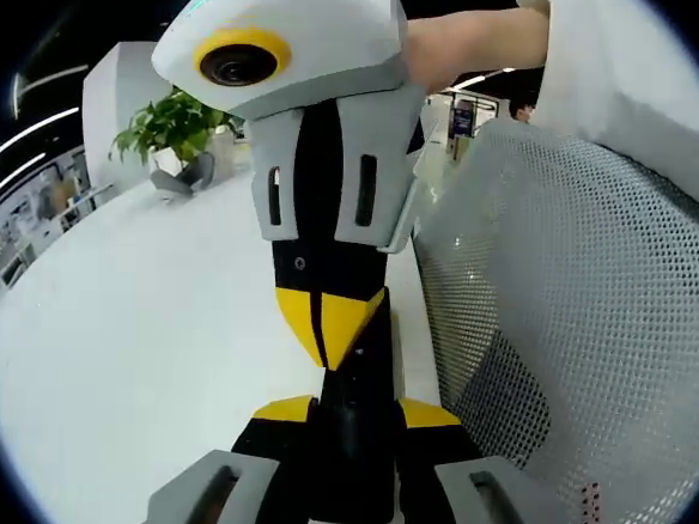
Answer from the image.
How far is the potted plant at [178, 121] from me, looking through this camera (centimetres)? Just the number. 42.7
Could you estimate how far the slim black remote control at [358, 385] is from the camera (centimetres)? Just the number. 11.4
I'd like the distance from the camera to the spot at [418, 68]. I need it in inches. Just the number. 2.8
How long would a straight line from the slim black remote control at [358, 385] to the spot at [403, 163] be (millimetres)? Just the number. 101
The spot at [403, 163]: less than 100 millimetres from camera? yes
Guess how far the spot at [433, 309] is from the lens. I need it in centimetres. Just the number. 20.9
